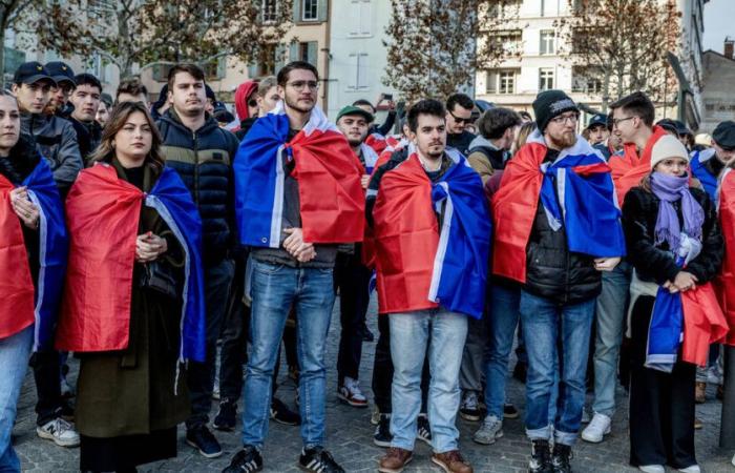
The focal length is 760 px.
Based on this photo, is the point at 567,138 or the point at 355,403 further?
the point at 355,403

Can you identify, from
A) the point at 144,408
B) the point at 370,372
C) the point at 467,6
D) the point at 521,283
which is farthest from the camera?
the point at 467,6

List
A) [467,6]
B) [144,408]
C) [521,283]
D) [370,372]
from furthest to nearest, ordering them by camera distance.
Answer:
1. [467,6]
2. [370,372]
3. [521,283]
4. [144,408]

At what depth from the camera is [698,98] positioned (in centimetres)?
6819

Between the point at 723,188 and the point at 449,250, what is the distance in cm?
226

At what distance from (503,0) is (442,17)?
2352mm

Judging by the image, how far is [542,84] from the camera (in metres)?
61.4

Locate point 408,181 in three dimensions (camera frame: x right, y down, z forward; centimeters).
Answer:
(27, -36, 491)

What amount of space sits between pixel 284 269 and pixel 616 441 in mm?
2936

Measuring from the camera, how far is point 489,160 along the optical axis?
604cm

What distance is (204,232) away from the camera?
16.2 feet

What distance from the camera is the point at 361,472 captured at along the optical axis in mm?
4938

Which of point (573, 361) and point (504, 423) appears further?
point (504, 423)

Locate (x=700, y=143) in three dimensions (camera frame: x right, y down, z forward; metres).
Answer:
(4.85, -1.35, 11.06)

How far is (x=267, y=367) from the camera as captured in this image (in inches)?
187

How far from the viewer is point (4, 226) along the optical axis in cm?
385

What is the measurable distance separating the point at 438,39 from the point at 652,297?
2542 centimetres

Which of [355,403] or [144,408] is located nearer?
[144,408]

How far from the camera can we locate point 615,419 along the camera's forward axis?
6.26m

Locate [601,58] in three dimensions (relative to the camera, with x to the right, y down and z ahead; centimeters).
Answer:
(955, -728, 3109)

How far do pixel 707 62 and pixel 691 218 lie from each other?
80.1 meters

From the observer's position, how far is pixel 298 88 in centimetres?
484

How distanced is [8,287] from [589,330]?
138 inches
